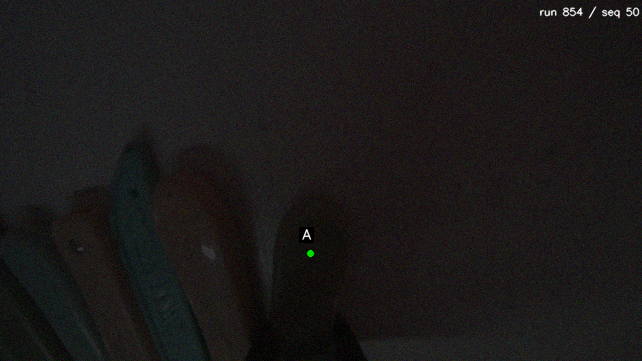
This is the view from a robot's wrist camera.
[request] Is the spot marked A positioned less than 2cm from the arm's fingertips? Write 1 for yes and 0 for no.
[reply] 0
